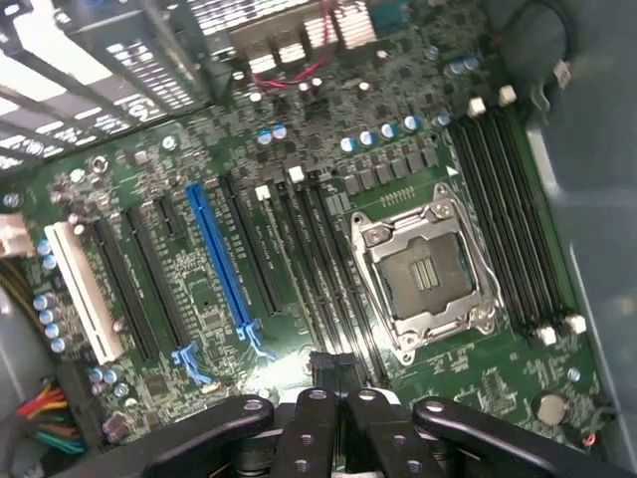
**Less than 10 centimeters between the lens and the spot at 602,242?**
no

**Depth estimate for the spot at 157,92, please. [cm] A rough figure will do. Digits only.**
19

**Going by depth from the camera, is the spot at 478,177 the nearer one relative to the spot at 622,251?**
no

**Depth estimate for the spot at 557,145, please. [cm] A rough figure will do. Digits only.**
23

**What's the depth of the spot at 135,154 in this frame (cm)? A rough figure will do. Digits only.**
23

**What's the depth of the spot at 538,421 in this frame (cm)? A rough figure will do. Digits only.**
26

